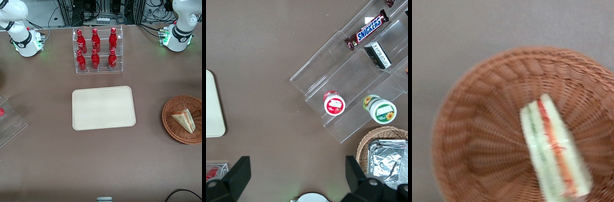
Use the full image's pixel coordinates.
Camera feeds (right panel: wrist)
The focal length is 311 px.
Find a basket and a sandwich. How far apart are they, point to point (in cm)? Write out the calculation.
Basket: pixel (472, 168), depth ≈ 46.5 cm
Sandwich: pixel (556, 156), depth ≈ 36.8 cm
Offset in the image plane ≈ 13.0 cm
Depth offset = 46.5 - 36.8 = 9.7 cm
Total distance = √(offset in the image plane² + depth offset²) = √(13.0² + 9.7²) = 16.2 cm
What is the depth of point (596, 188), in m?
0.464
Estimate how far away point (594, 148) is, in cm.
45.1
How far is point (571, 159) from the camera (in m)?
0.364
